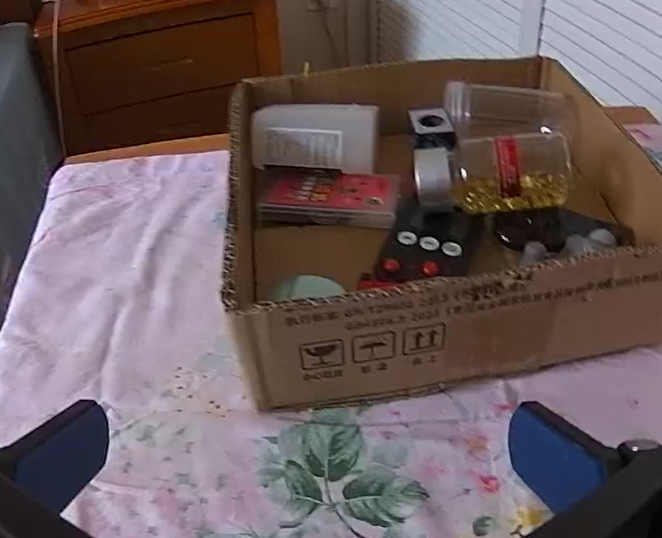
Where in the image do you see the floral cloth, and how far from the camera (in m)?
(151,284), 0.387 m

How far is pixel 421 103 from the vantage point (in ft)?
1.550

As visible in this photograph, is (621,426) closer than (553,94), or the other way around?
(621,426)

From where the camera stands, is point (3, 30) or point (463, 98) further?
point (3, 30)

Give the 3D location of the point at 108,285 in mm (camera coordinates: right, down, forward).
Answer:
(-146, 11, 388)

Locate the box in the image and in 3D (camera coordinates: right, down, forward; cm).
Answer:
(482, 309), at (7.0, 1.9, 27.9)

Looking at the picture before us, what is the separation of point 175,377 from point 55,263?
145 mm

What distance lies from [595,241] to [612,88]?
50.2 cm

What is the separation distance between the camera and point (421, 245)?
360mm

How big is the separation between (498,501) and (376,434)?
6.9 centimetres

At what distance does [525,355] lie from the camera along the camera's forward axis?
12.04 inches

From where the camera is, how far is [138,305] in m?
0.374

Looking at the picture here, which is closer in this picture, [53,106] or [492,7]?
[492,7]

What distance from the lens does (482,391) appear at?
0.315m

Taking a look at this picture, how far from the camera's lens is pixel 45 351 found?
34.6cm

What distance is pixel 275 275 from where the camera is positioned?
0.363m

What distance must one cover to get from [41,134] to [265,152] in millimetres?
802

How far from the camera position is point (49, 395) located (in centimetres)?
32.0

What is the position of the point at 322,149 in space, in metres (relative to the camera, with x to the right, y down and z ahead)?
(-0.006, -0.079, 0.404)
